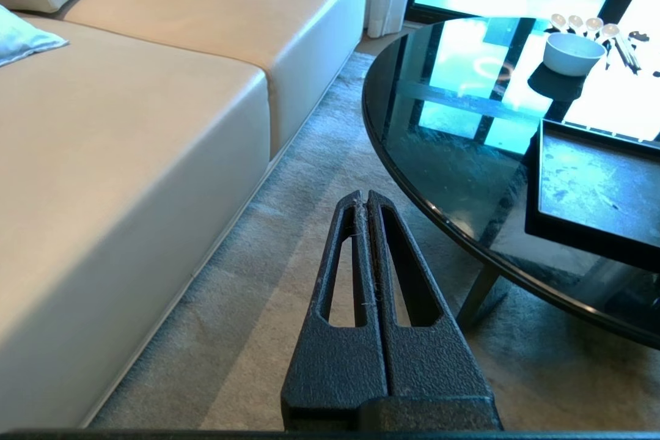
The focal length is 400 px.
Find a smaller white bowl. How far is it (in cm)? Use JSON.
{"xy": [573, 54], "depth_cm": 85.0}
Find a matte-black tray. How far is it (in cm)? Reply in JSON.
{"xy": [612, 206], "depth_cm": 54.1}
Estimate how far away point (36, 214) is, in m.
0.50
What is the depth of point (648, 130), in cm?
70.4
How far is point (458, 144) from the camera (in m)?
0.64
